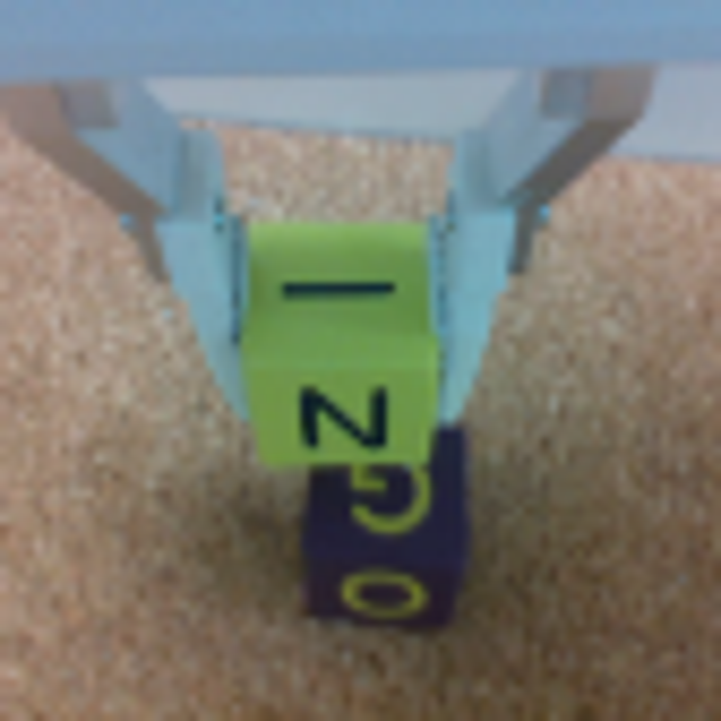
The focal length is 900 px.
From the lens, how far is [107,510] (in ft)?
0.75

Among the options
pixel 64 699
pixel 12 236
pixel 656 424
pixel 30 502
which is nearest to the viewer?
pixel 64 699

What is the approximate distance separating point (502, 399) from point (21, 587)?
0.432ft

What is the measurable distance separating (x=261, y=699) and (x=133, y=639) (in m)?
0.03

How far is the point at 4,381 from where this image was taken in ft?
0.81

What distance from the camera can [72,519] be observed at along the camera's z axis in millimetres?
226

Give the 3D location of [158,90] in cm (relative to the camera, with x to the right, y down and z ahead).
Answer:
(-7.2, -9.3, 31.2)

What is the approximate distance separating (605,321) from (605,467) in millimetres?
50

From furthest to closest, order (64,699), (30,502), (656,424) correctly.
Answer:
(656,424) → (30,502) → (64,699)

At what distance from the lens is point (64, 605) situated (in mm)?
214

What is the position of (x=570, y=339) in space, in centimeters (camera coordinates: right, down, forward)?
(5.9, -0.7, 26.4)

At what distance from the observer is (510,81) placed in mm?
307

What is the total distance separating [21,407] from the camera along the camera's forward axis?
0.24 m

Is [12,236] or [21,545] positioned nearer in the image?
[21,545]

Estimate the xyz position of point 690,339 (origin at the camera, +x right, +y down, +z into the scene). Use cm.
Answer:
(9.4, -0.7, 26.6)

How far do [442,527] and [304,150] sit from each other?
0.532 feet

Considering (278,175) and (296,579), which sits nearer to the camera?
(296,579)

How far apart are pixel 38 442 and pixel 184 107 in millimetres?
133

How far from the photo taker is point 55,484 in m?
0.23

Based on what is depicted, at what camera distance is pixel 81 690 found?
0.20 meters

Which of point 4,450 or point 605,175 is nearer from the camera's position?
point 4,450

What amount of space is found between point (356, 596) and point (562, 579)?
0.05m

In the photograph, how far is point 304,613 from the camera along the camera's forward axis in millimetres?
214
